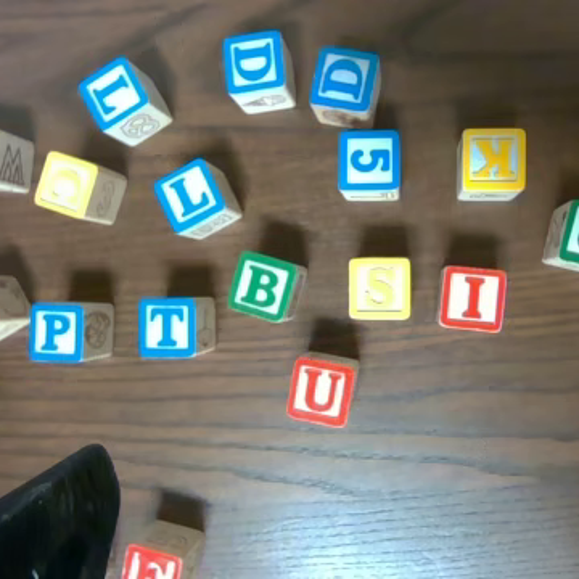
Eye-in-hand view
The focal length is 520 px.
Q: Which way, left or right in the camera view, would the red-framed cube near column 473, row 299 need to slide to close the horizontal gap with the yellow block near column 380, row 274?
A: left
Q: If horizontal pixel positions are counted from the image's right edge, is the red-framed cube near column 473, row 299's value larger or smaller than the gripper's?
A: smaller
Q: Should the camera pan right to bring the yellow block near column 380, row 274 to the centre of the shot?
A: yes
